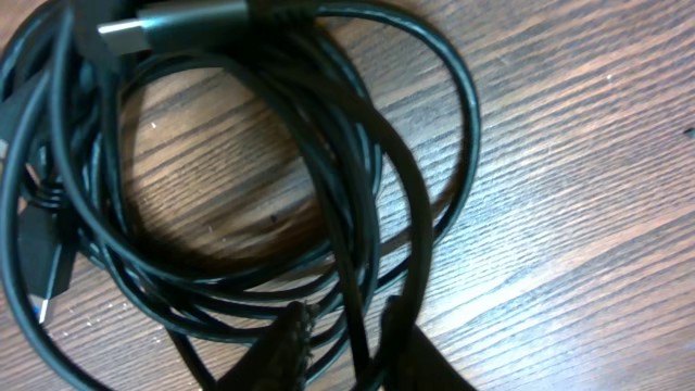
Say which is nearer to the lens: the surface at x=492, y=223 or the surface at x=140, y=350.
Should be the surface at x=492, y=223.
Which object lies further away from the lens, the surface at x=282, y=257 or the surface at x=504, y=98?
My answer is the surface at x=282, y=257.
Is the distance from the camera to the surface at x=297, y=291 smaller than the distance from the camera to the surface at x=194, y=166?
no
